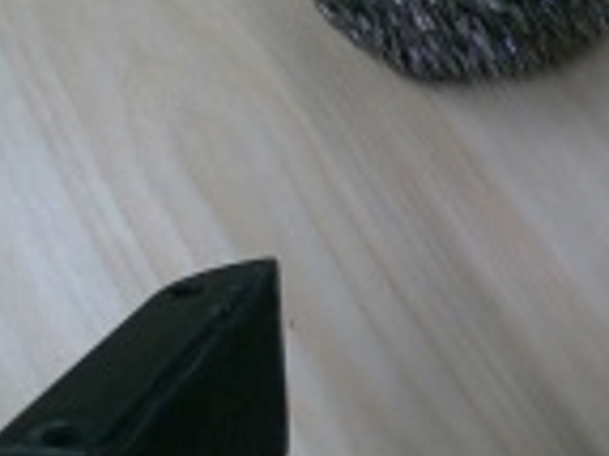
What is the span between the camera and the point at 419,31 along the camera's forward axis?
132 mm

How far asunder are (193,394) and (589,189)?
0.085 meters

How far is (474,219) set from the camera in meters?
0.146

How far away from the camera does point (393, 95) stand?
0.154 meters

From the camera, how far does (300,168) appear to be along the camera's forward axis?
0.155m

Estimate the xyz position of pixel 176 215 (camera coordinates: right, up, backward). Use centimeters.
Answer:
(-1.9, 0.2, -15.9)

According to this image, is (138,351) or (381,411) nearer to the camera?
(138,351)

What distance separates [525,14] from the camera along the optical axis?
0.409 feet

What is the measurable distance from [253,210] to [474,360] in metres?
0.043

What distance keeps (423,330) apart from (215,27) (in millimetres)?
63

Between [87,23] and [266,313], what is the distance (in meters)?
0.094

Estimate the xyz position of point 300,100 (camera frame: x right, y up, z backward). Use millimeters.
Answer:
(0, 21, -158)

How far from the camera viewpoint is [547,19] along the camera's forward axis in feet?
0.418

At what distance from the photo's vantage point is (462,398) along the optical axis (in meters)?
0.140

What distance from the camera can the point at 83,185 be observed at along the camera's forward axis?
164mm

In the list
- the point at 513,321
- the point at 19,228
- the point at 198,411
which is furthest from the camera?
the point at 19,228

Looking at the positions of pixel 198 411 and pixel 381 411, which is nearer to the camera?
pixel 198 411

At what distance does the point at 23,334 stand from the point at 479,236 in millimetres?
73

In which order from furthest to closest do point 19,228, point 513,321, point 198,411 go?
point 19,228
point 513,321
point 198,411

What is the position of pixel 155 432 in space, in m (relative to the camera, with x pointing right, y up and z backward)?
(-0.011, -0.015, -0.074)

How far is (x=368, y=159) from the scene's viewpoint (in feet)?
0.501

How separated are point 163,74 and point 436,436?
0.248ft

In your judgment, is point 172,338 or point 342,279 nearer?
point 172,338
